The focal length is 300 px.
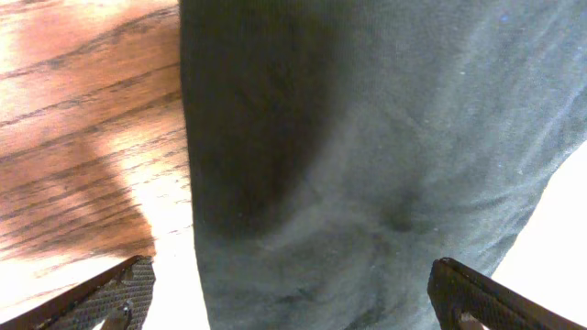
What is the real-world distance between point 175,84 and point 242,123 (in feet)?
0.074

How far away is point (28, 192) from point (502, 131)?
0.175 m

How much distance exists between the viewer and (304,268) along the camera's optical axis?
0.402 feet

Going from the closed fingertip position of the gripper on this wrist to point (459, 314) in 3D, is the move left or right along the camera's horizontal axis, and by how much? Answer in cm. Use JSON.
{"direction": "right", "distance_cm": 4.7}

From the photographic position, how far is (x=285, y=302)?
12.8 cm

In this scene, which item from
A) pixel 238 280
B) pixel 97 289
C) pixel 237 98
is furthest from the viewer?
pixel 238 280

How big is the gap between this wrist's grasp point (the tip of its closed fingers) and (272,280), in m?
0.030

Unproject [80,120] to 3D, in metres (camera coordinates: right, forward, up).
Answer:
(-0.057, 0.080, 0.012)

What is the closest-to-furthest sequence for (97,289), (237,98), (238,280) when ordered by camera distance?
(97,289) < (237,98) < (238,280)

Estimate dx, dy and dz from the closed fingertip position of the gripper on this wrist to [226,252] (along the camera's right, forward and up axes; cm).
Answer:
(-2.4, 1.5, 0.2)

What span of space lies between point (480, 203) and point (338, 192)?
0.265 ft

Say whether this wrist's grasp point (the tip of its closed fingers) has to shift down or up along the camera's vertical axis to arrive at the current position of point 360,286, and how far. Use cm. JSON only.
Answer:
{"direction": "down", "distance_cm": 2.2}

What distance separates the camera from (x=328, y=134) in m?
0.101

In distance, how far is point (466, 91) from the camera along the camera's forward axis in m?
0.115

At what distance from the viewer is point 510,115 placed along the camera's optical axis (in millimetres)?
129

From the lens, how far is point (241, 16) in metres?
0.083

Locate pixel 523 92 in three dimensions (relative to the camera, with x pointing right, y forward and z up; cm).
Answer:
(10.0, 12.6, 3.1)

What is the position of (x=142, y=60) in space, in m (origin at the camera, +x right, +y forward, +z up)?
(-0.040, 0.080, 0.028)

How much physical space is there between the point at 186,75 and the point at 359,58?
5.3cm

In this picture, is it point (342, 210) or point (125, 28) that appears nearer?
point (125, 28)

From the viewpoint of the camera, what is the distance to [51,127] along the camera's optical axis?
3.09 inches

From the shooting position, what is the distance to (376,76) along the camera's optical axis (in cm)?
9.8

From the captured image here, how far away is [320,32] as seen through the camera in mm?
88

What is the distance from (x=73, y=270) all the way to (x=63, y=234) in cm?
1.4

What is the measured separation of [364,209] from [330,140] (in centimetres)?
3.6

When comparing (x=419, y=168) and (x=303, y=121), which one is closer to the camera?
(x=303, y=121)
